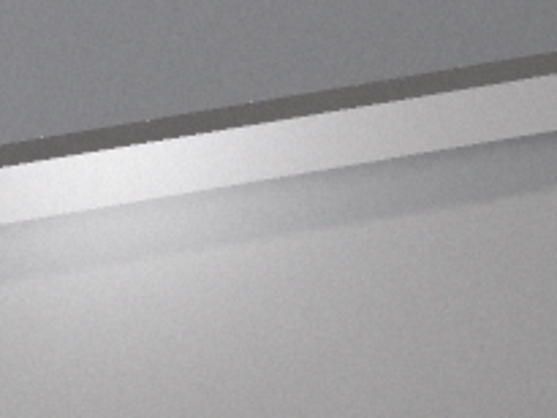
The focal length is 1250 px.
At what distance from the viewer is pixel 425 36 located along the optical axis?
6.16 inches

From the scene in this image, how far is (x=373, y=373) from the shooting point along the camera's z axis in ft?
0.522

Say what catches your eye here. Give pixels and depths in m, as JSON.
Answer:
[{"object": "tray", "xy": [327, 389], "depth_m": 0.158}]

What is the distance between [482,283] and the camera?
16.0cm

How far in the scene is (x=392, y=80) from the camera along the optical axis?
15.5cm

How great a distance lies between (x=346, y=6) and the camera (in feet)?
0.506
